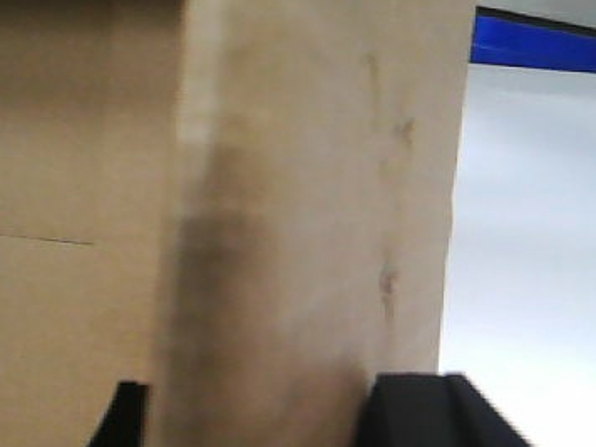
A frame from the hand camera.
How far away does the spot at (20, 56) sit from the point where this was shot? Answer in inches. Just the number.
14.3
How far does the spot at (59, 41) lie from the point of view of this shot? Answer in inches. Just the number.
14.1
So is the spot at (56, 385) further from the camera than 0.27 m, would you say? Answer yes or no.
Yes.
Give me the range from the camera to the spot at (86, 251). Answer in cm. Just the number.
35.6
